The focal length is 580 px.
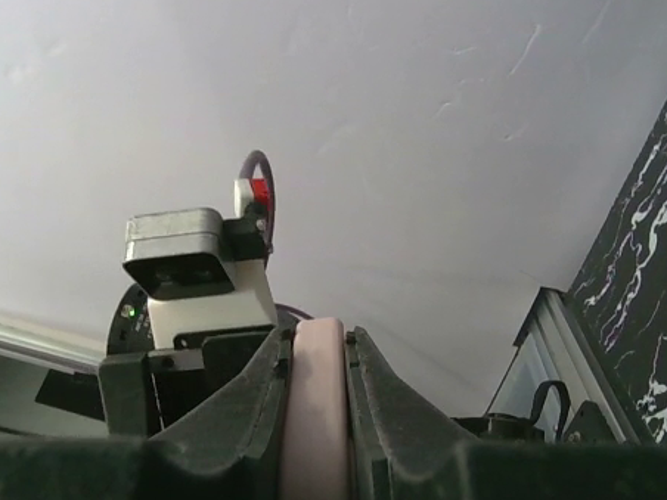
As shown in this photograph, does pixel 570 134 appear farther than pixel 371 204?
No

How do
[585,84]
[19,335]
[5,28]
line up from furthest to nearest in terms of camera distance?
[19,335]
[5,28]
[585,84]

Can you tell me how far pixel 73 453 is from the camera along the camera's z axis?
0.110 feet

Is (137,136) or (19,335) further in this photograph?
(19,335)

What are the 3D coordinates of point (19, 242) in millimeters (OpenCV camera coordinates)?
(-448, -10, 816)

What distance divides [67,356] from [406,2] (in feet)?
2.17

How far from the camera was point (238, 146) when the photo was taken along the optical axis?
2.357ft

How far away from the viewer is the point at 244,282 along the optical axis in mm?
268

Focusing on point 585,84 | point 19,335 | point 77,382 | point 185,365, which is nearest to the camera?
point 185,365

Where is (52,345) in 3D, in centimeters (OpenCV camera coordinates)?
(-41.3, 14.1, 83.8)

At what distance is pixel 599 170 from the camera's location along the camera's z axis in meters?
0.67

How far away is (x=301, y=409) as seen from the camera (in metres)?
0.10

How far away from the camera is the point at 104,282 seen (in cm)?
82.8

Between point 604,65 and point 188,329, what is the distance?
1.838ft

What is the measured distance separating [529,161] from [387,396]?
25.21 inches

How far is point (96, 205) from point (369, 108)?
0.39 metres

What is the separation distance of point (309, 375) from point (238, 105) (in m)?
0.63

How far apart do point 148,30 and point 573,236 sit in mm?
561

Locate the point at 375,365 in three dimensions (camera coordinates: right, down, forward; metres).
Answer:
(0.008, 0.022, 0.112)

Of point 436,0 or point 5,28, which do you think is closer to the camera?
point 436,0

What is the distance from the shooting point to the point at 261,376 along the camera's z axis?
0.11 m

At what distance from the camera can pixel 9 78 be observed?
71.5cm

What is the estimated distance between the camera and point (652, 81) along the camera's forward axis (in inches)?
24.37
